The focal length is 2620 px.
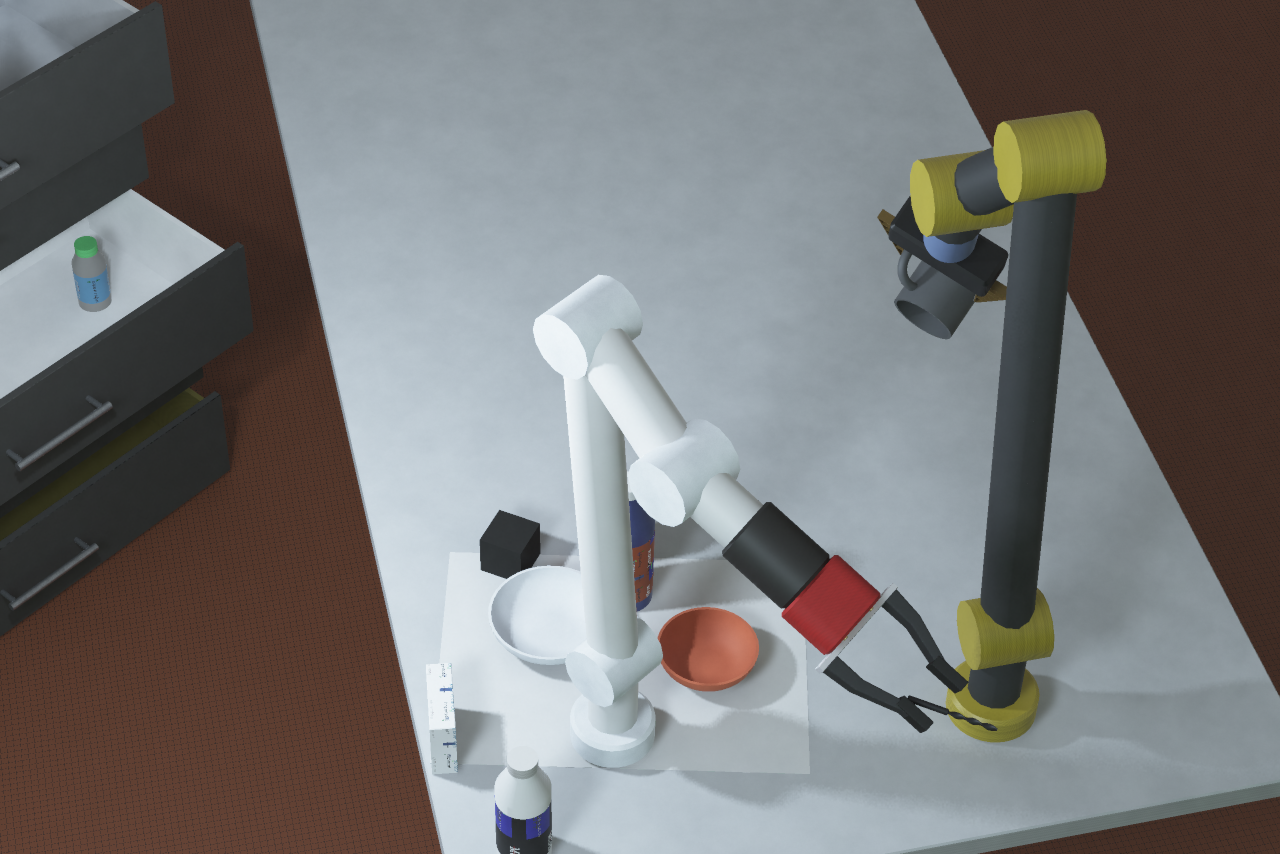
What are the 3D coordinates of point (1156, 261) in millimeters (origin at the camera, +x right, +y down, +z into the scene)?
(824, -264, 4180)

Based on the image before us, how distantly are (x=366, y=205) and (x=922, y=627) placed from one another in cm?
126.6

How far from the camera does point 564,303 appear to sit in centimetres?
230.6

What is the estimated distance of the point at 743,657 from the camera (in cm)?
276.3

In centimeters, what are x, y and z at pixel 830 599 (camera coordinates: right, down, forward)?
(16.3, 14.7, 223.9)

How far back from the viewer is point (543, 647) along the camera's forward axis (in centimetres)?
277.6

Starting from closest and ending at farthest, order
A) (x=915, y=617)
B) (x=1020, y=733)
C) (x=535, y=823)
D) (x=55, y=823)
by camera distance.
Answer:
1. (x=915, y=617)
2. (x=535, y=823)
3. (x=1020, y=733)
4. (x=55, y=823)

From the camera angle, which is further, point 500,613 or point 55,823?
point 55,823

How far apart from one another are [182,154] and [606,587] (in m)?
2.037

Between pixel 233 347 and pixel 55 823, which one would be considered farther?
pixel 233 347

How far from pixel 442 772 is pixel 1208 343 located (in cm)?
182.3

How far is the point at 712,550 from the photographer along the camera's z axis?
9.465ft

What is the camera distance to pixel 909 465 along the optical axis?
2.983m

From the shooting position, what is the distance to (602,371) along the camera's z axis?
2290 mm

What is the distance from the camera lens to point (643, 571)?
2778 millimetres

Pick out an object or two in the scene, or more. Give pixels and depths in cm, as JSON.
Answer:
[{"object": "bottle", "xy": [523, 805], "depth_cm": 250.4}, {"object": "bowl", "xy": [539, 614], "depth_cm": 280.9}]

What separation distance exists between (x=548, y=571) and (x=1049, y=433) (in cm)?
61.1

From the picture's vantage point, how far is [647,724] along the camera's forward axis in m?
2.667
